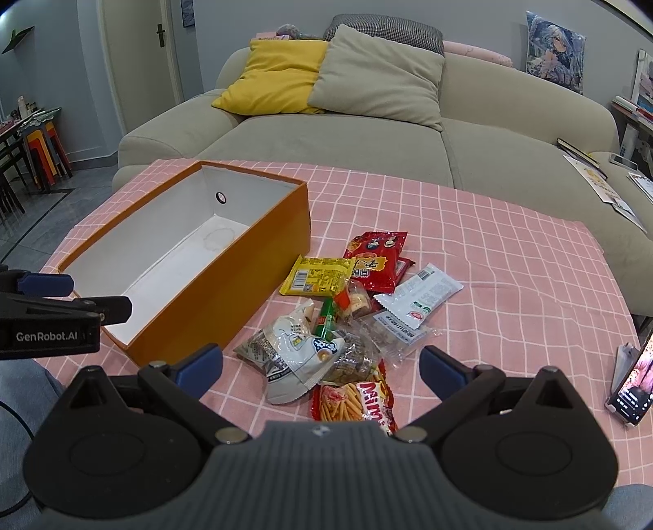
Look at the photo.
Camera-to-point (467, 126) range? Its depth is about 90.8 centimetres.
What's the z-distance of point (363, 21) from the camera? I'd estimate 93.4 centimetres.
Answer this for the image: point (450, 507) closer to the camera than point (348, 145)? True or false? true
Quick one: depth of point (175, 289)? 41.6 centimetres.
